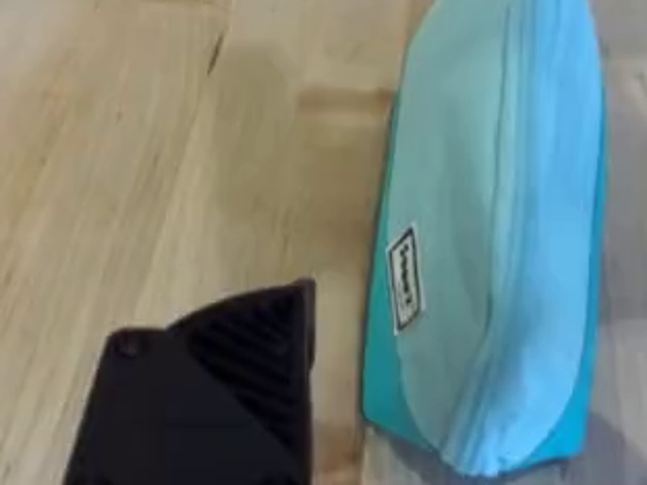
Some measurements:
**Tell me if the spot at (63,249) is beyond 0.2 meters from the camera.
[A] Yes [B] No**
A

